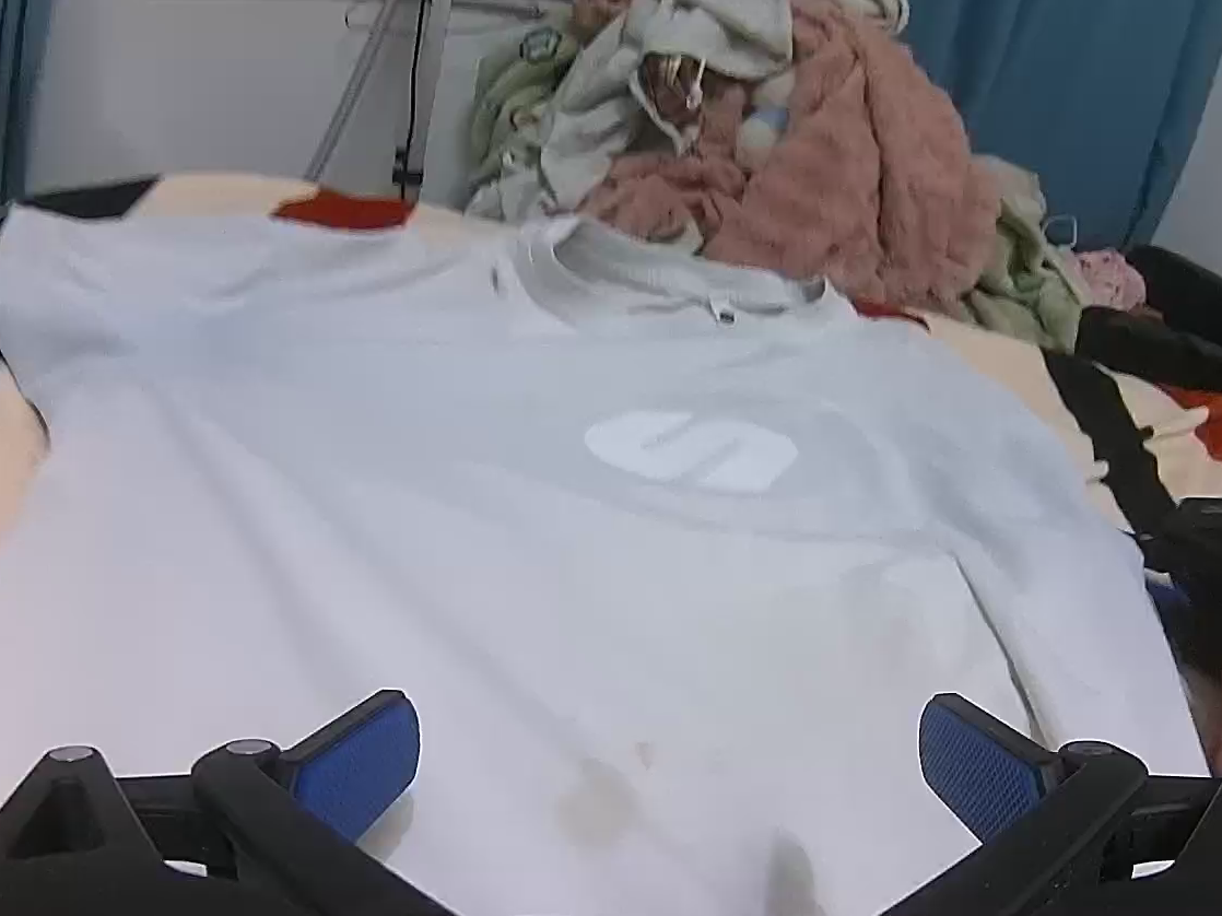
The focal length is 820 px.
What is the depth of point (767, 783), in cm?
23.0
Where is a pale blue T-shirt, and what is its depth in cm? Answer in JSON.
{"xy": [489, 509], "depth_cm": 30.1}
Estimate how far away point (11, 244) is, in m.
0.339
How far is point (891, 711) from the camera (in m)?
0.266
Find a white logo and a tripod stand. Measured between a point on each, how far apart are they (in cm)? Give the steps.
White logo: pixel (690, 449), depth ≈ 36.4 cm
Tripod stand: pixel (434, 0), depth ≈ 110.7 cm
Difference in the image plane ≈ 88.3 cm
Depth difference = 110.7 - 36.4 = 74.3 cm
Total distance = sqrt(difference in the image plane^2 + depth difference^2) = sqrt(88.3^2 + 74.3^2) = 115.4 cm
